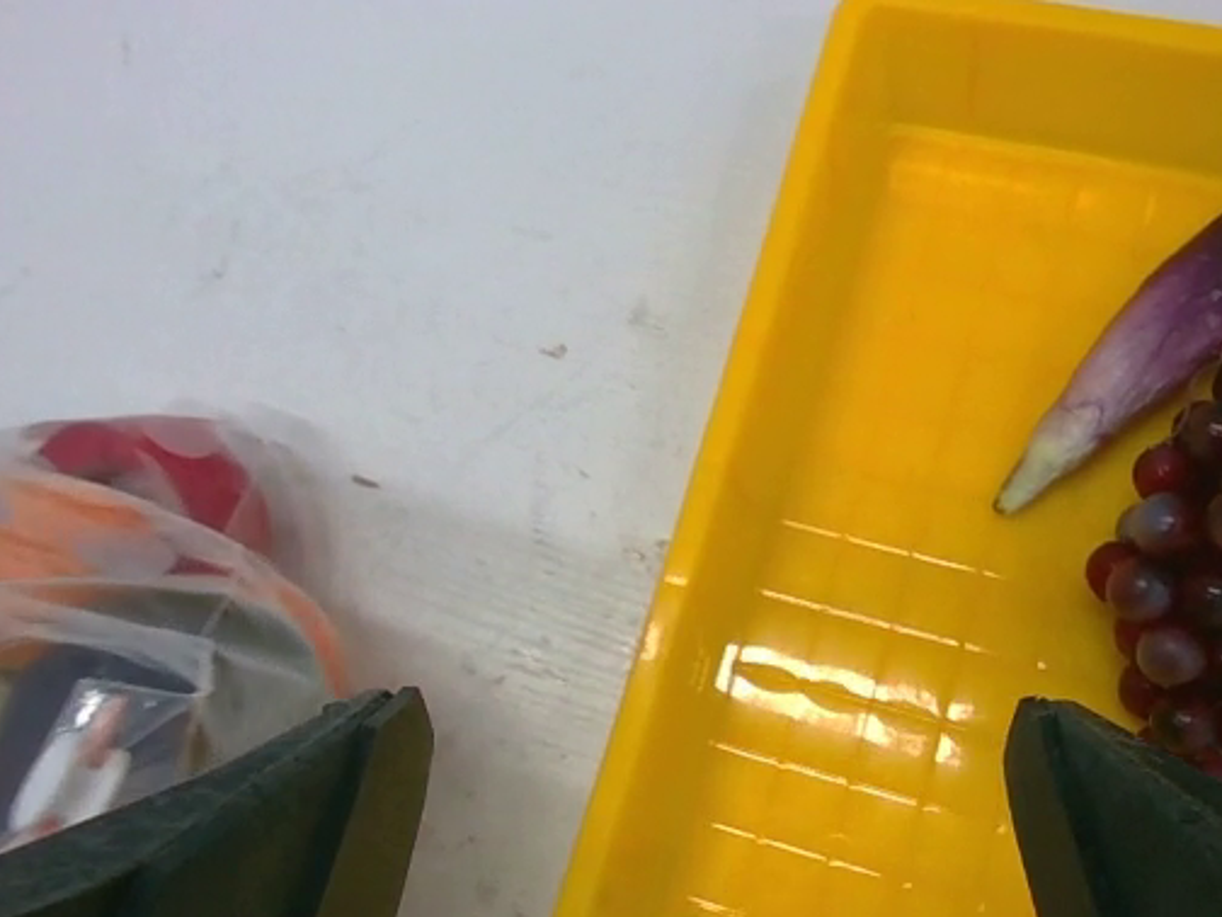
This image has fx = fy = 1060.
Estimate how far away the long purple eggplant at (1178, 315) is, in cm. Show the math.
Real size: about 3.6 cm
Opposite edges: (1150, 275), (1210, 360)
Size in pixels = sqrt((1210 - 1150)^2 + (360 - 275)^2) = 104 px
Distance = focal length * real size / size in pixels = 1060 * 3.6 / 104 = 36.7 cm
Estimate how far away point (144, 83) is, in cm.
48.2
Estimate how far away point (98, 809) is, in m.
0.253
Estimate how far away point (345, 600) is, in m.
0.412
